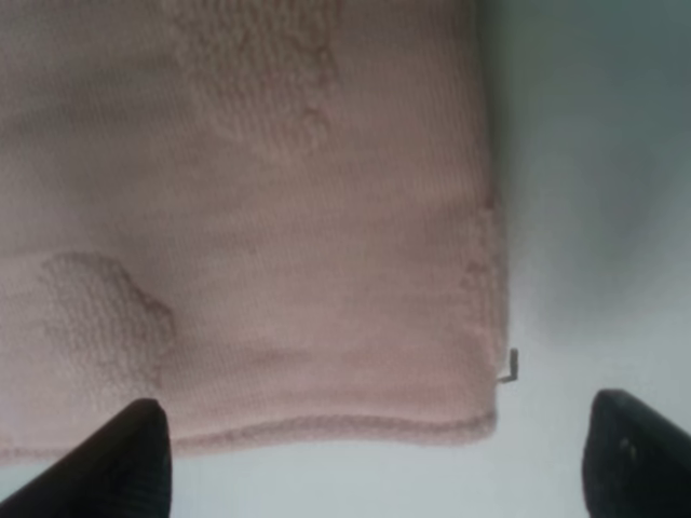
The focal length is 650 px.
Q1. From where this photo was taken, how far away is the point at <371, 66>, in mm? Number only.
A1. 117

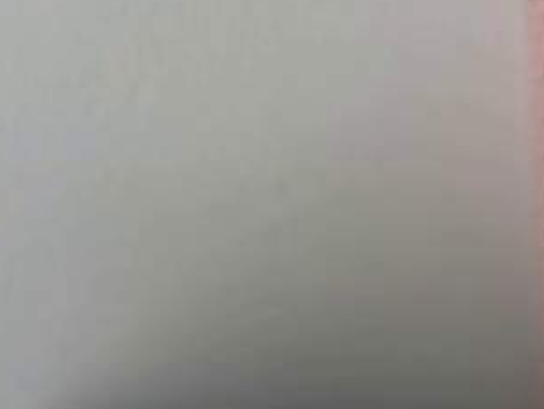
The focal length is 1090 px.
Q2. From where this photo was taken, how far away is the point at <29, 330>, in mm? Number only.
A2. 125

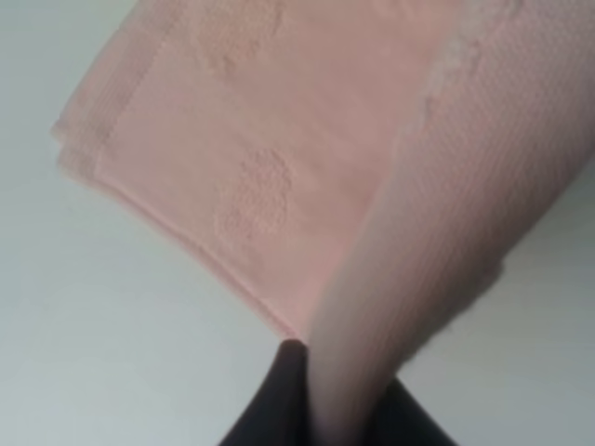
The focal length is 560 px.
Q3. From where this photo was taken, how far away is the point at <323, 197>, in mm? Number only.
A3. 203

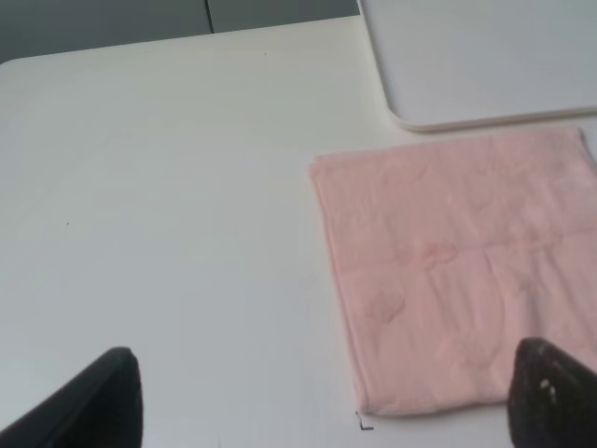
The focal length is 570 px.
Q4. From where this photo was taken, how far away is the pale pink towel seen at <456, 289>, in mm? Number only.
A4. 425

